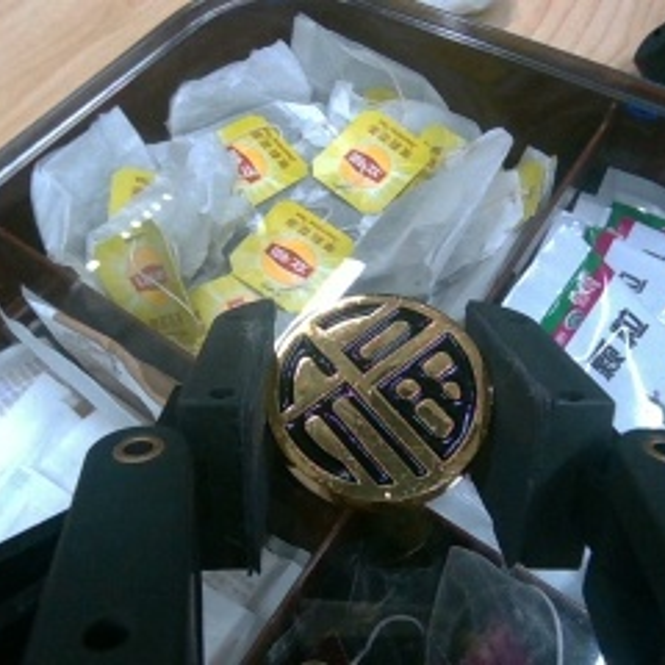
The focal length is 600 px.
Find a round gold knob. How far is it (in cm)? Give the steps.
Location: (378, 400)
Edges: (272, 400), (489, 400)
Size in the image = 489 − 272 = 217 px
Physical size ≈ 3.0 cm
Distance = focal length × physical size / size in the image = 600 × 3.0 / 217 = 8.3 cm
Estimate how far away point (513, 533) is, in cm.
8.0
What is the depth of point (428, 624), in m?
0.12
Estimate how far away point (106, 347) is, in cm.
14.1
